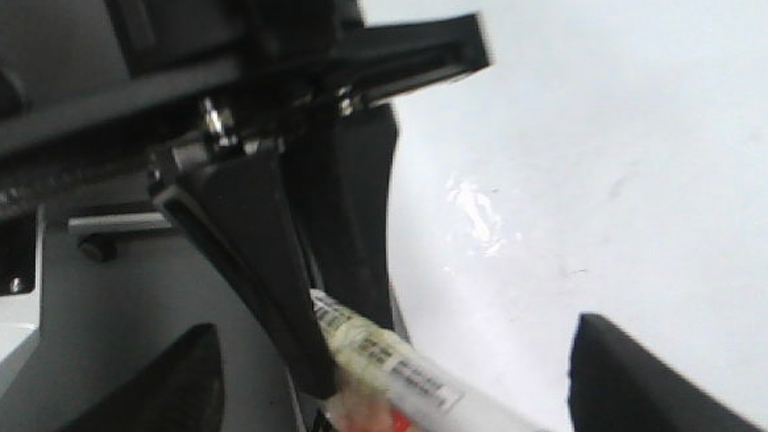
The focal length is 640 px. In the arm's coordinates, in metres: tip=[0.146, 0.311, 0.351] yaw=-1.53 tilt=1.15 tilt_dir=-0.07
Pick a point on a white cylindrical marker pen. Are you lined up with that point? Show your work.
White cylindrical marker pen: pixel (436, 398)
Going straight down, the gripper lands at: (387, 406)
Gap right in the image: about 0.007 m
Gap up in the image: about -0.002 m
Image right, in the arm's axes = (cos(yaw), sin(yaw)) = (cos(-1.53), sin(-1.53)) = (0.041, -0.999)
Image up, in the arm's axes = (-sin(yaw), cos(yaw)) = (0.999, 0.041)
Move = gap right * image right + gap up * image up = 0.007 * (0.041, -0.999) + (-0.002) * (0.999, 0.041) = (-0.002, -0.007) m
New position = tip + move = (0.146, 0.311) + (-0.002, -0.007) = (0.144, 0.304) m
Length of the move = sqrt((-0.002)^2 + (-0.007)^2) = 0.007 m
Lined up (within 0.02 m)? 0.007 < 0.02, so yes
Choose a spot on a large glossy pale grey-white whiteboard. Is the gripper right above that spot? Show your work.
Large glossy pale grey-white whiteboard: pixel (634, 87)
Going straight down, the gripper lands at: (387, 406)
Gap right in the image: about 0.172 m
Gap up in the image: about 0.259 m
Image right, in the arm's axes = (cos(yaw), sin(yaw)) = (cos(-1.53), sin(-1.53)) = (0.041, -0.999)
Image up, in the arm's axes = (-sin(yaw), cos(yaw)) = (0.999, 0.041)
Move = gap right * image right + gap up * image up = 0.172 * (0.041, -0.999) + 0.259 * (0.999, 0.041) = (0.266, -0.161) m
New position = tip + move = (0.146, 0.311) + (0.266, -0.161) = (0.412, 0.150) m
Length of the move = sqrt(0.266^2 + (-0.161)^2) = 0.311 m
Lined up (within 0.02 m)? 0.311 >= 0.02, so no
